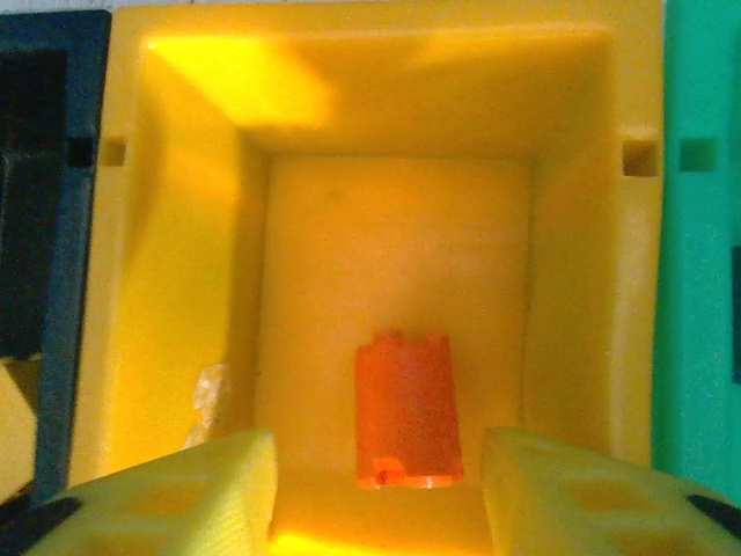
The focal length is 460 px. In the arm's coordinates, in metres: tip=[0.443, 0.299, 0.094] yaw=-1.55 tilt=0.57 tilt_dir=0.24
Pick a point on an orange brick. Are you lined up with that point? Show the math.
Orange brick: at (405, 411)
Spot straight below the gripper: (400, 408)
Gap right in the picture ≈ 0.002 m
Gap up in the picture ≈ -0.001 m
Picture right, in the arm's axes = (cos(yaw), sin(yaw)) = (cos(-1.55), sin(-1.55)) = (0.021, -1.000)
Picture up, in the arm's axes = (-sin(yaw), cos(yaw)) = (1.000, 0.021)
Move = gap right · picture right + gap up · picture up = 0.002 · (0.021, -1.000) + (-0.001) · (1.000, 0.021) = (-0.001, -0.002) m
Target = tip + move = (0.443, 0.299) + (-0.001, -0.002) = (0.442, 0.297) m
Length of the move = √((-0.001)² + (-0.002)²) = 0.002 m
Lined up (within 0.02 m)? 0.002 < 0.02, so yes
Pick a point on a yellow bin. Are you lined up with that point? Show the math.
Yellow bin: at (394, 104)
Spot straight below the gripper: (400, 408)
Gap right in the picture ≈ 0.002 m
Gap up in the picture ≈ 0.086 m
Picture right, in the arm's axes = (cos(yaw), sin(yaw)) = (cos(-1.55), sin(-1.55)) = (0.021, -1.000)
Picture up, in the arm's axes = (-sin(yaw), cos(yaw)) = (1.000, 0.021)
Move = gap right · picture right + gap up · picture up = 0.002 · (0.021, -1.000) + 0.086 · (1.000, 0.021) = (0.086, 0.000) m
Target = tip + move = (0.443, 0.299) + (0.086, 0.000) = (0.529, 0.299) m
Length of the move = √(0.086² + 0.000²) = 0.086 m
Lined up (within 0.02 m)? 0.086 ≥ 0.02, so no
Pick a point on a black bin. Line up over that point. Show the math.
Black bin: at (70, 301)
Spot straight below the gripper: (400, 408)
Gap right in the picture ≈ -0.070 m
Gap up in the picture ≈ 0.031 m
Picture right, in the arm's axes = (cos(yaw), sin(yaw)) = (cos(-1.55), sin(-1.55)) = (0.021, -1.000)
Picture up, in the arm's axes = (-sin(yaw), cos(yaw)) = (1.000, 0.021)
Move = gap right · picture right + gap up · picture up = -0.070 · (0.021, -1.000) + 0.031 · (1.000, 0.021) = (0.030, 0.071) m
Target = tip + move = (0.443, 0.299) + (0.030, 0.071) = (0.473, 0.370) m
Length of the move = √(0.030² + 0.071²) = 0.077 m
Lined up before moving (within 0.02 m)? 0.077 ≥ 0.02, so no
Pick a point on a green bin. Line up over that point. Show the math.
Green bin: at (695, 290)
Spot straight below the gripper: (400, 408)
Gap right in the picture ≈ 0.061 m
Gap up in the picture ≈ 0.032 m
Picture right, in the arm's axes = (cos(yaw), sin(yaw)) = (cos(-1.55), sin(-1.55)) = (0.021, -1.000)
Picture up, in the arm's axes = (-sin(yaw), cos(yaw)) = (1.000, 0.021)
Move = gap right · picture right + gap up · picture up = 0.061 · (0.021, -1.000) + 0.032 · (1.000, 0.021) = (0.033, -0.060) m
Target = tip + move = (0.443, 0.299) + (0.033, -0.060) = (0.476, 0.239) m
Length of the move = √(0.033² + (-0.060)²) = 0.068 m
Lined up before moving (within 0.02 m)? 0.068 ≥ 0.02, so no
